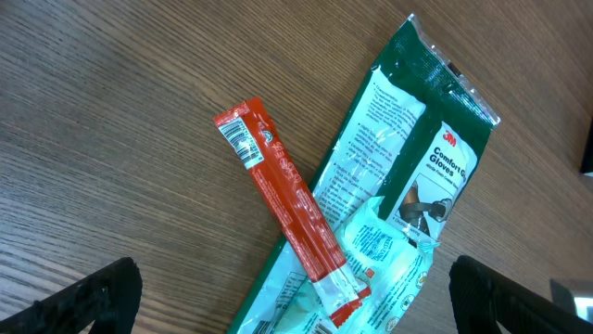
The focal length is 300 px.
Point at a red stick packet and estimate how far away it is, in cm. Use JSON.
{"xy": [246, 125], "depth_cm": 19.2}
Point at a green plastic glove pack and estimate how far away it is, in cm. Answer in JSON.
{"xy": [396, 171], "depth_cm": 23.0}
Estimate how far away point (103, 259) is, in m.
0.177
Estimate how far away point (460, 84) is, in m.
0.248
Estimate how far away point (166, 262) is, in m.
0.189
